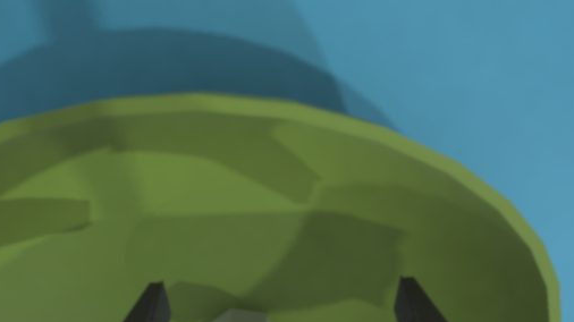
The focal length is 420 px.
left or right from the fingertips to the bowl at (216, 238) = left
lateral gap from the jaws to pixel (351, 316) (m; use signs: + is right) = +0.030
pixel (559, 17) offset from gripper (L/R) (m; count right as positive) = +0.077
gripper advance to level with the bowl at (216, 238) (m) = 0.023
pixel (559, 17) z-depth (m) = 0.117
